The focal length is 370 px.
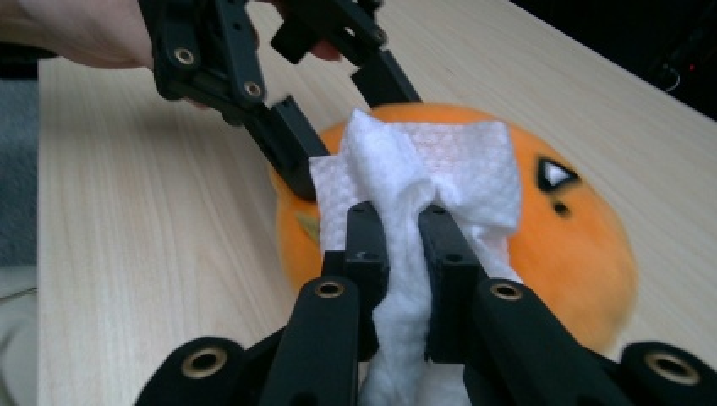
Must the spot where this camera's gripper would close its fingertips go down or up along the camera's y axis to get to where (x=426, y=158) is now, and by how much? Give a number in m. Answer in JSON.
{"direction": "up", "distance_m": 0.022}

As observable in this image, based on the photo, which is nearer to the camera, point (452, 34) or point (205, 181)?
point (205, 181)

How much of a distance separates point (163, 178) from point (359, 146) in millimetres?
172

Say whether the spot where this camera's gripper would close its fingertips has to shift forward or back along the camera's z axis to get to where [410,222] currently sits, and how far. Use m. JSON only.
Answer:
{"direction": "back", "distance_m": 0.020}

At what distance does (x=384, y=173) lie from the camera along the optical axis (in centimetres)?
9.7

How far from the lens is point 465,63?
0.40 m

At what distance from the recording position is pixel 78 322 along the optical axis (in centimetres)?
16.2

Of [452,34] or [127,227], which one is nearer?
[127,227]

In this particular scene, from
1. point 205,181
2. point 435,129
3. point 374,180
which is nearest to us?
point 374,180

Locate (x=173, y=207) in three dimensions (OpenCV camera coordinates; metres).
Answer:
(-0.107, 0.002, 0.212)

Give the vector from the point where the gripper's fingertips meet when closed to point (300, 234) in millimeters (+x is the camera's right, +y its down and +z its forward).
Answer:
(-29, 2, 14)

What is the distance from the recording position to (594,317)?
0.10m

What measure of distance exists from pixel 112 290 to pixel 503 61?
0.43 meters

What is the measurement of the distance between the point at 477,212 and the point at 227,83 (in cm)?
9.4

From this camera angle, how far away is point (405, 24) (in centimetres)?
44.7

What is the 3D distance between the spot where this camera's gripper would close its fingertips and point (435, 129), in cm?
3.7

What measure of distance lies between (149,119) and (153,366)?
17.8 cm

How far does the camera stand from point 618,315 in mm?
101

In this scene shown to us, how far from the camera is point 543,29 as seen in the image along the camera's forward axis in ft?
1.69

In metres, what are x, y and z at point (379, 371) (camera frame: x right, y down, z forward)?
(0.005, 0.034, 0.075)

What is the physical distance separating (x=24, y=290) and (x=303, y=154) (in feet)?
0.87

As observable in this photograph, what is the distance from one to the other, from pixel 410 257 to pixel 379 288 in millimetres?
13

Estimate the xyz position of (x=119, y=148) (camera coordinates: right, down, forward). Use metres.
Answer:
(-0.155, -0.037, 0.237)

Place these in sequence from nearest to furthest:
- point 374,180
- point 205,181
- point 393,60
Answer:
point 374,180, point 393,60, point 205,181

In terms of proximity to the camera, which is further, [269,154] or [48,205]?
[48,205]

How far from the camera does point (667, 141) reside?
354mm

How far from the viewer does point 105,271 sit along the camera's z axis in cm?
18.0
